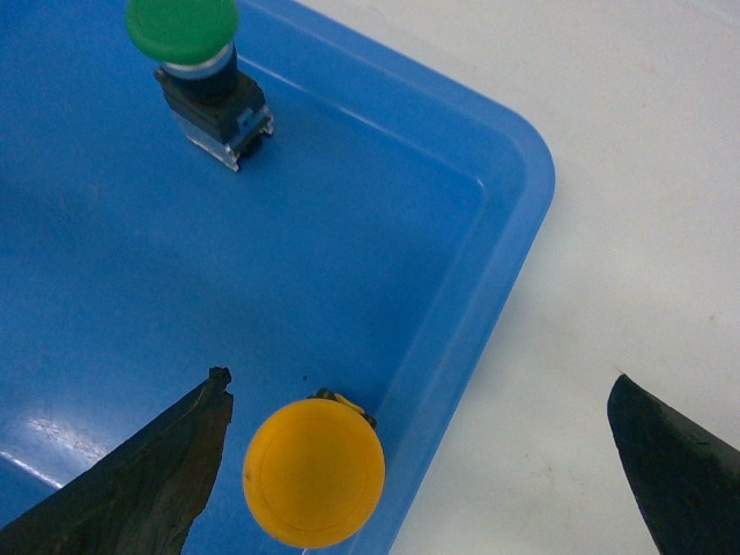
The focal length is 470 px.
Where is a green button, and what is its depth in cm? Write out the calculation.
Location: (176, 31)
Edges: (128, 32), (235, 32)
Size in pixels = 235 - 128 = 107 px
Physical size: about 3.4 cm
Depth = focal length * physical size / size in pixels = 470 * 3.4 / 107 = 14.9 cm
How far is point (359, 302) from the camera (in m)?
0.213
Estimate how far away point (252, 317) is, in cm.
20.9
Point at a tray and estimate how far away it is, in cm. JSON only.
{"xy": [350, 265], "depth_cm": 21.7}
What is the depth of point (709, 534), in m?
0.076
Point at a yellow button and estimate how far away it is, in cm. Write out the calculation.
Location: (315, 465)
Edges: (244, 473), (384, 473)
Size in pixels = 384 - 244 = 140 px
Physical size: about 3.7 cm
Depth = focal length * physical size / size in pixels = 470 * 3.7 / 140 = 12.4 cm
